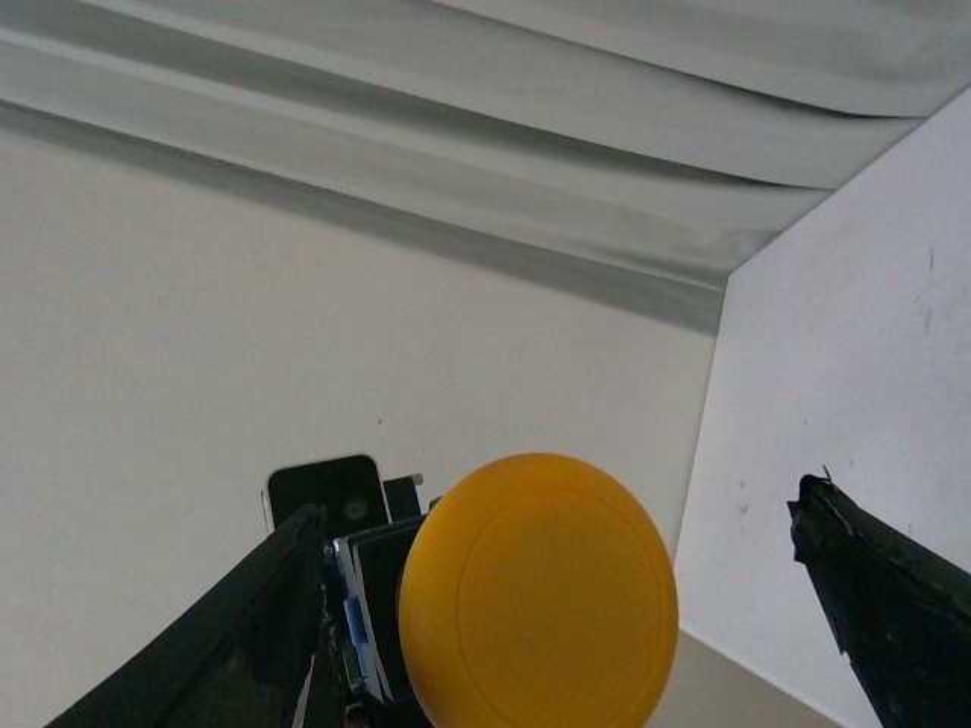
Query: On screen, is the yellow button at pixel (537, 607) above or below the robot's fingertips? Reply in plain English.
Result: The yellow button at pixel (537, 607) appears below the robot's fingertips in the 2D image.
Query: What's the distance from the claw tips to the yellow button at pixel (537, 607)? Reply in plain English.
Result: I estimate 0.026 metres.
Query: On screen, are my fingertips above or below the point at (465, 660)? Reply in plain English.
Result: In the picture, the fingertips are above the point at (465, 660).
